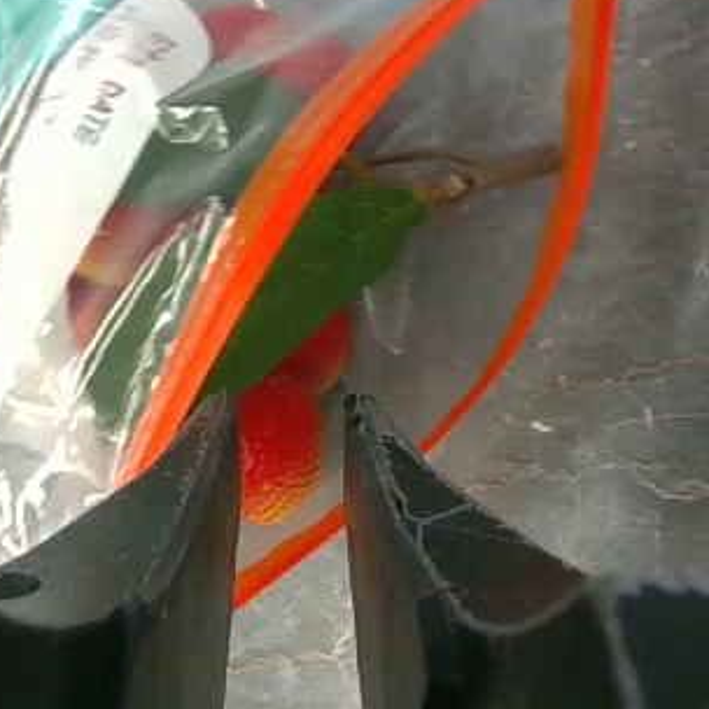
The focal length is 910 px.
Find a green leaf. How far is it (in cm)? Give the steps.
Position in the image: (344, 243)
Opposite edges: (247, 388), (384, 188)
Size in pixels = sqrt((384 - 247)^2 + (388 - 188)^2) = 242 px
Physical size: about 6.2 cm
Depth = focal length * physical size / size in pixels = 910 * 6.2 / 242 = 23.3 cm
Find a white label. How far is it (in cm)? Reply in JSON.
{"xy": [148, 50], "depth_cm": 18.3}
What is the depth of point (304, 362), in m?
0.248
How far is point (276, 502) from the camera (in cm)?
23.4
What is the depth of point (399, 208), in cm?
23.3
